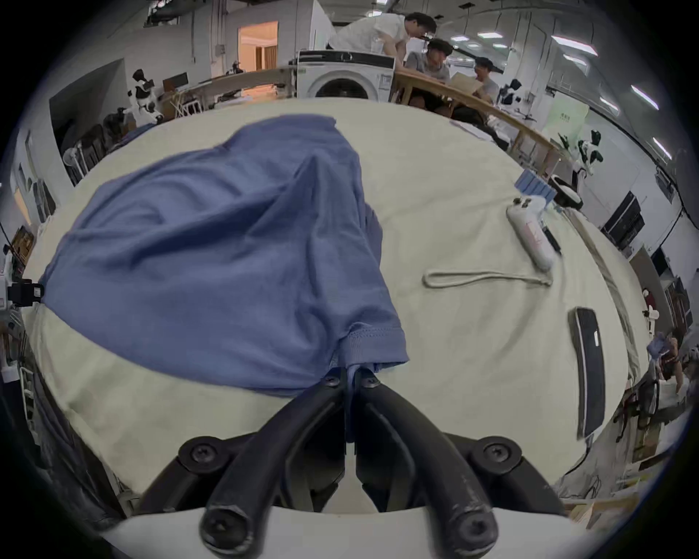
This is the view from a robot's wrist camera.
How far into the scene is pixel <387, 420>, counting from the camera? [centimetres] Round it. Number only.
Answer:
7
I want to know how far pixel <389, 363> is from pixel <387, 420>. [centimetres] Round it. Number only.
Answer:
5
For this image, determine the depth of pixel <189, 229>. [centimetres] Round it. Number only.
Answer:
13
Between pixel <329, 198> and pixel <413, 339>, which is at greater depth?
Answer:
pixel <329, 198>
